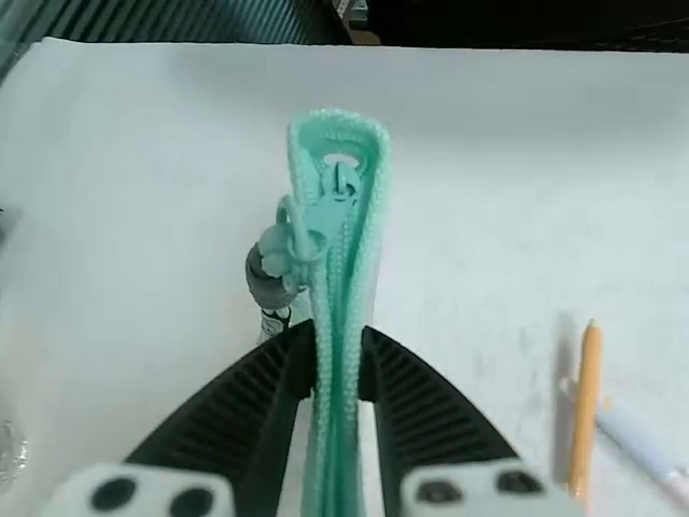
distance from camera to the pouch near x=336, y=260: 13.7 centimetres
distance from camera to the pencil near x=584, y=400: 29.7 centimetres
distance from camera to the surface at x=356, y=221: 14.1 centimetres
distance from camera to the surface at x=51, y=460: 38.3 centimetres
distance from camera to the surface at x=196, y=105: 48.3 centimetres
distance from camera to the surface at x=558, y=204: 35.4 centimetres
